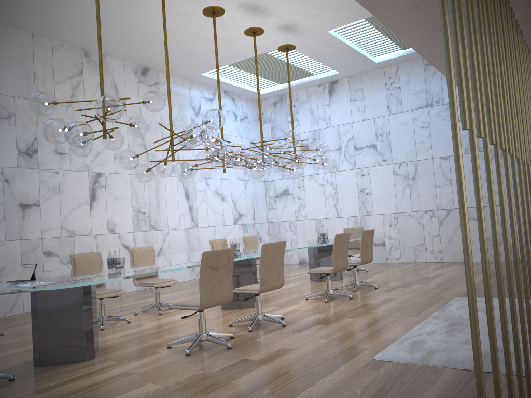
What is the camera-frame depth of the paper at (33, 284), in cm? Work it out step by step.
Opposite edges: (9, 286), (57, 282)
Physical size across the line of sight ~ 42.1 cm
Size in pixels = sqrt((57 - 9)**2 + (286 - 282)**2) = 48 px
Focal length ~ 460 px
Depth = focal length * physical size / size in pixels = 460 * 42.1 / 48 = 403.5 cm
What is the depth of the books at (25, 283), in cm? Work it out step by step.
Opposite edges: (8, 285), (38, 282)
Physical size across the line of sight ~ 26.8 cm
Size in pixels = sqrt((38 - 8)**2 + (285 - 282)**2) = 30 px
Depth = focal length * physical size / size in pixels = 460 * 26.8 / 30 = 410.9 cm
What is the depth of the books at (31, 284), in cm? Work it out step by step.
Opposite edges: (7, 286), (50, 282)
Physical size across the line of sight ~ 37.9 cm
Size in pixels = sqrt((50 - 7)**2 + (286 - 282)**2) = 43 px
Depth = focal length * physical size / size in pixels = 460 * 37.9 / 43 = 405.4 cm
